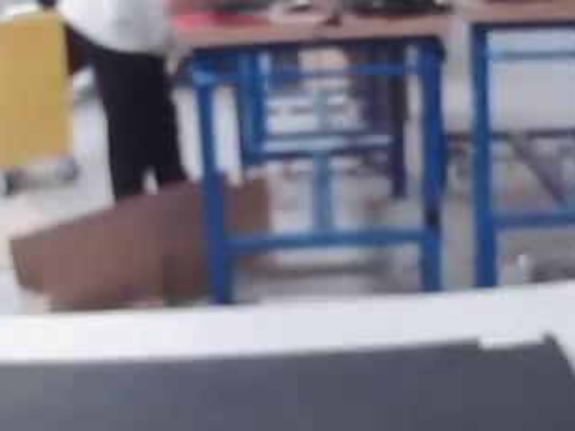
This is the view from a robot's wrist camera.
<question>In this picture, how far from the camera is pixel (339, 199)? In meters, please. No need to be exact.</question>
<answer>4.83 m</answer>
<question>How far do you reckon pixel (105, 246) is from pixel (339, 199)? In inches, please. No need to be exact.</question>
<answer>67 in</answer>
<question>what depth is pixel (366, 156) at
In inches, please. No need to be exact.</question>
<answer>208 in</answer>
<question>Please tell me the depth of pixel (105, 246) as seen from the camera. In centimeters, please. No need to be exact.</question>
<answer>335 cm</answer>
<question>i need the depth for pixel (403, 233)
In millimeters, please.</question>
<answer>3561 mm</answer>
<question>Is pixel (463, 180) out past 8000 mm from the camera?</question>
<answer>no</answer>
